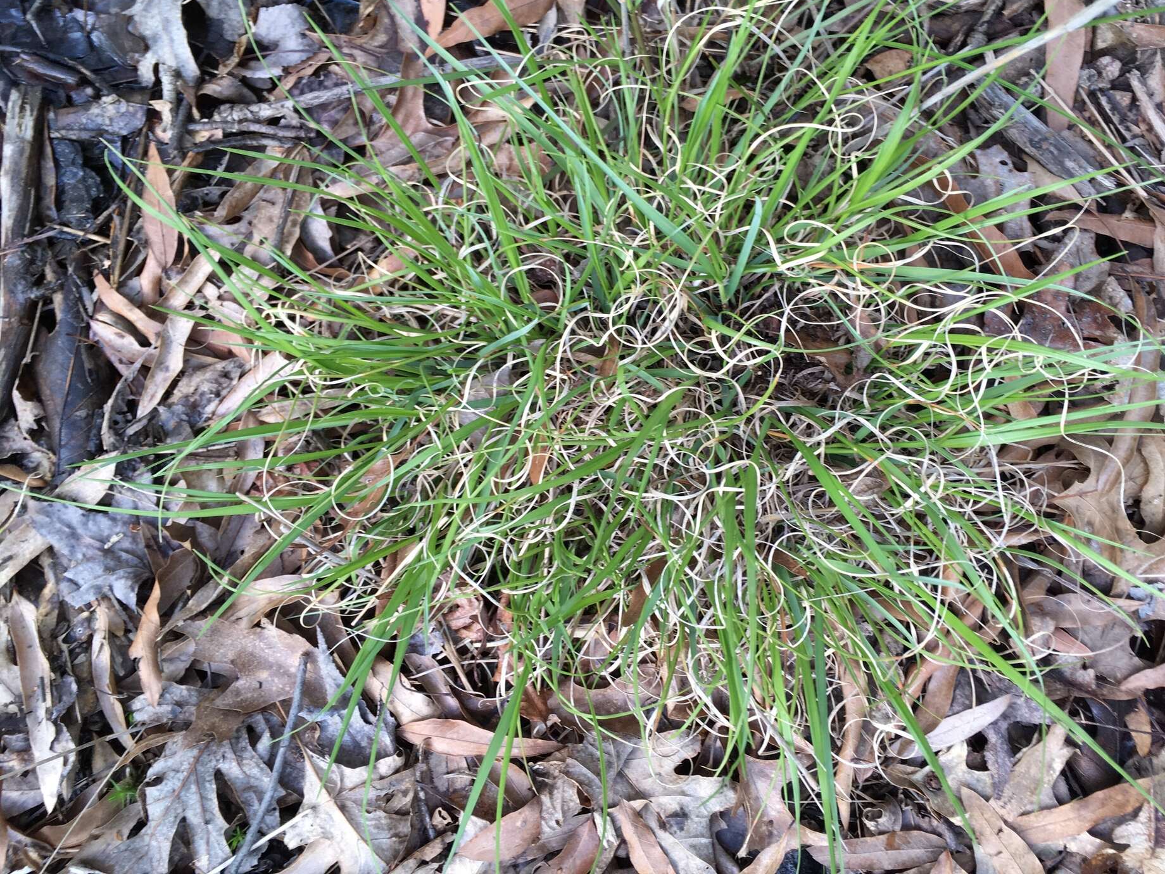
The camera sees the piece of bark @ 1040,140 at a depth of 47.9 cm.
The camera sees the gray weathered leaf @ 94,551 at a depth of 49.0 cm.
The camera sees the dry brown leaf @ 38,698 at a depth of 48.8 cm.
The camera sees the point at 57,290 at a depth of 50.1 cm.
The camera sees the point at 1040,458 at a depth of 47.5 cm.
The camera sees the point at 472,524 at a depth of 42.7 cm.
